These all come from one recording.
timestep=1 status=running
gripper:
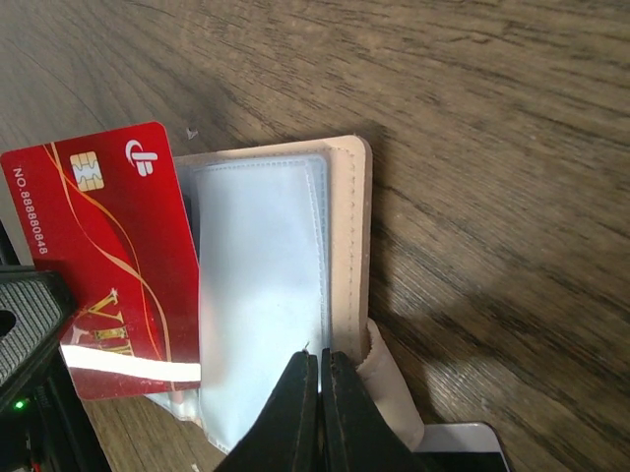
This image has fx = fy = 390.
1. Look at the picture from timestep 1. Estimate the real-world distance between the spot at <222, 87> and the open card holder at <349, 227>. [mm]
71
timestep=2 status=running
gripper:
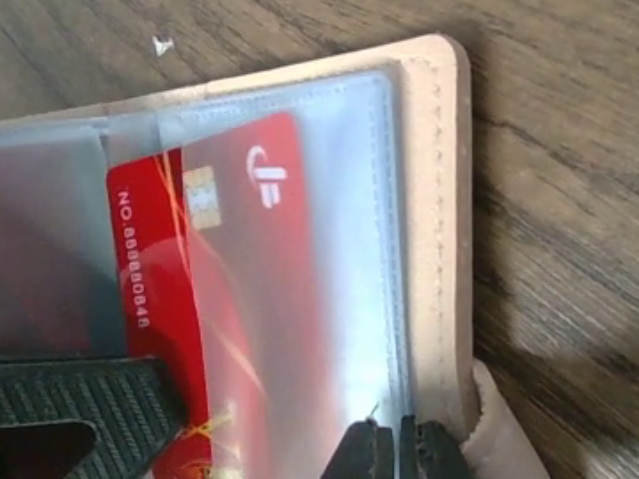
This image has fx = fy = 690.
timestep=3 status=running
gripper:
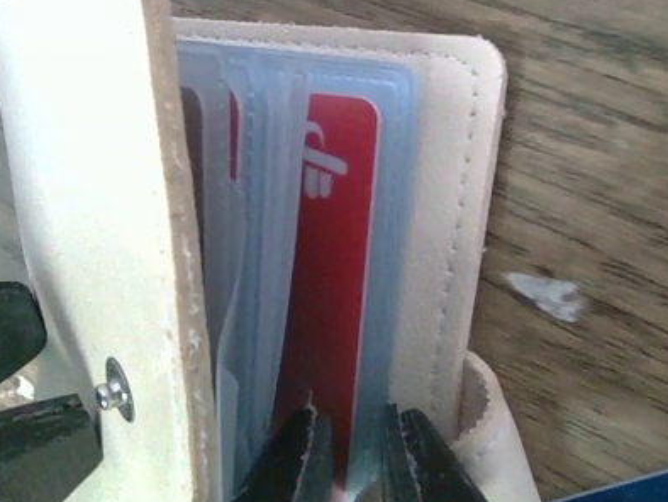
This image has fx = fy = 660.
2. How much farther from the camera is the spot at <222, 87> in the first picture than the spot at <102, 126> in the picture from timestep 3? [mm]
54
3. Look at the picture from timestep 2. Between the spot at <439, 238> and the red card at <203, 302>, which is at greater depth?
red card at <203, 302>
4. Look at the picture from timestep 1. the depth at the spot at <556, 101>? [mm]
65
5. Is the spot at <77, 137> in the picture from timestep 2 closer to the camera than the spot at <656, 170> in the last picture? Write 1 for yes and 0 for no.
0
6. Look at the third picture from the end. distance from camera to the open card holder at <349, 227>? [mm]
90
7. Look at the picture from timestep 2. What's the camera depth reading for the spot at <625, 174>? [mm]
75
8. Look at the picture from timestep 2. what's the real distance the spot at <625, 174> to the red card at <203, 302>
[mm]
80
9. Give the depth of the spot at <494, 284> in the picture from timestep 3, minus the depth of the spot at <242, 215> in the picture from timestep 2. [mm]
-26
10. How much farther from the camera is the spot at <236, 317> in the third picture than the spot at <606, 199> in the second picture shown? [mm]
27
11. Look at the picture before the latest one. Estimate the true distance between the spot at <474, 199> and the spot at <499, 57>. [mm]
19
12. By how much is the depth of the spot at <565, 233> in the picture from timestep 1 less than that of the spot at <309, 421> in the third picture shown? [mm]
21
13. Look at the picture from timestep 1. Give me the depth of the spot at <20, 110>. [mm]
303
